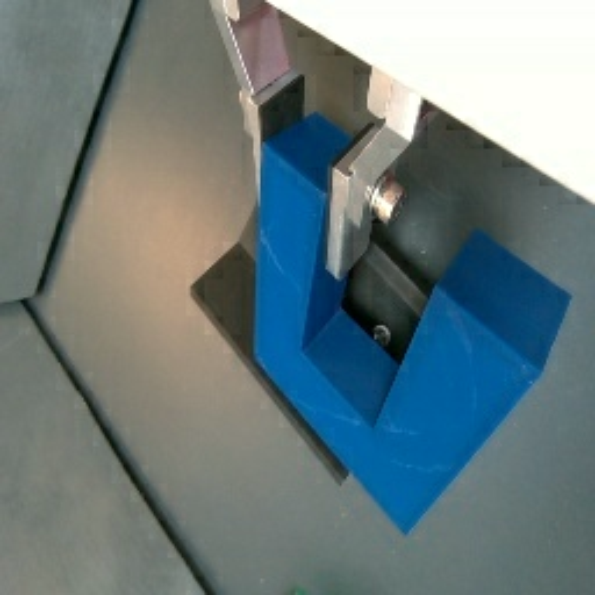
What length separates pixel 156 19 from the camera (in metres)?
0.254

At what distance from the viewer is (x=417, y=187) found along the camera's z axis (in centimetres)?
19.7

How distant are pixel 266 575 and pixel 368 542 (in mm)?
80

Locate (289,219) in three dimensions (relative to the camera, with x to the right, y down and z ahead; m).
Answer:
(-0.001, -0.021, 0.133)

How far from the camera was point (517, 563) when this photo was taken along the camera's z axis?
0.191 m

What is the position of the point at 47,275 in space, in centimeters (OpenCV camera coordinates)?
(-21.8, -1.5, 32.2)

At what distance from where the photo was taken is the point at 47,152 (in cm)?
27.9

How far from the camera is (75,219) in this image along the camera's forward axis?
302 mm

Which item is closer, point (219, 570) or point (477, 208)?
point (477, 208)

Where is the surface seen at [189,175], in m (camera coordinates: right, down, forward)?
(-0.071, -0.064, 0.254)

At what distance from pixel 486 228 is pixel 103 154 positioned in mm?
274

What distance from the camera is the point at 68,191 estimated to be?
30.2cm

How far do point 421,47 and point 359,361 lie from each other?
10.4 centimetres

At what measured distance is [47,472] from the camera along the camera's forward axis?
0.283m

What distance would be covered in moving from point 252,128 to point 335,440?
0.103 metres

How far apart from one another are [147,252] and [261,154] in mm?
173

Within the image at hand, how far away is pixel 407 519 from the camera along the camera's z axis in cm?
14.5

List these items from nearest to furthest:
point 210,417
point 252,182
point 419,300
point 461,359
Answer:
point 461,359
point 419,300
point 252,182
point 210,417

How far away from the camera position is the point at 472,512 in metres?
0.198

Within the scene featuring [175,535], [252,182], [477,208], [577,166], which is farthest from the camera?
[175,535]

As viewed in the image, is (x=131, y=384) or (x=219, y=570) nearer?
(x=219, y=570)

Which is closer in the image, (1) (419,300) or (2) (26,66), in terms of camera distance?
(1) (419,300)

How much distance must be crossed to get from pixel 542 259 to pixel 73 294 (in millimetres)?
339
